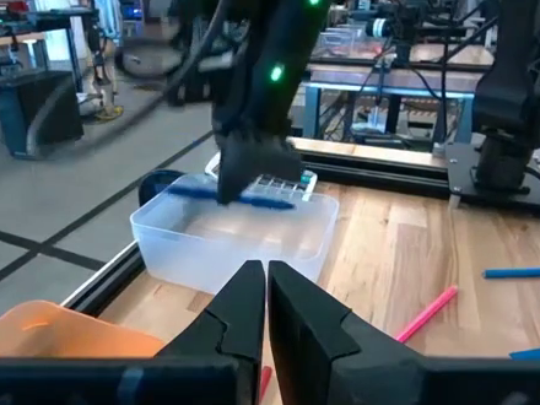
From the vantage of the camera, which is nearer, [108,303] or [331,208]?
[108,303]

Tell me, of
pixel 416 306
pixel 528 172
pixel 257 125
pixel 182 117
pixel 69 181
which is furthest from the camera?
pixel 182 117

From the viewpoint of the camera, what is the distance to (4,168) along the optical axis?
8.976ft

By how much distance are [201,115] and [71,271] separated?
2.62 meters

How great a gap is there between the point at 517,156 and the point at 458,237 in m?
0.14

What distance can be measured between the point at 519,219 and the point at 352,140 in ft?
6.67

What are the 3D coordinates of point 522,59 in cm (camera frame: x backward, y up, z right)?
(-46.8, 15.8, 27.9)

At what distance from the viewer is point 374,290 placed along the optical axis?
388 millimetres

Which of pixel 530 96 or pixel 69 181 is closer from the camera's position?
pixel 530 96

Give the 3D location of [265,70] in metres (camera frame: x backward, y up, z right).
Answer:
(-0.296, 0.097, -0.004)

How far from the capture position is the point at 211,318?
70 millimetres

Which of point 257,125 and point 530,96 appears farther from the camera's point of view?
point 530,96

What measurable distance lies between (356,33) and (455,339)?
171.3 centimetres

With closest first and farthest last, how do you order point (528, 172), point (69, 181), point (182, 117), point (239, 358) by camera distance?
point (239, 358), point (528, 172), point (69, 181), point (182, 117)

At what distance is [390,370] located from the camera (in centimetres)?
4.3

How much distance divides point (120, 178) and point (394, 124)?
1.87 metres

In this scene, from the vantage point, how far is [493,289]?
39.5 centimetres

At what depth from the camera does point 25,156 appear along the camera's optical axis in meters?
2.91

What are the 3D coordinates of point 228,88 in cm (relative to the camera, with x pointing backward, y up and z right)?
(-31.7, 9.0, -3.3)

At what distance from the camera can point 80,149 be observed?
10.101ft

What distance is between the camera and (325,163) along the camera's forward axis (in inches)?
25.45

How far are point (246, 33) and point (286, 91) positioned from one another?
0.05 metres

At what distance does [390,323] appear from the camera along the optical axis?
348mm
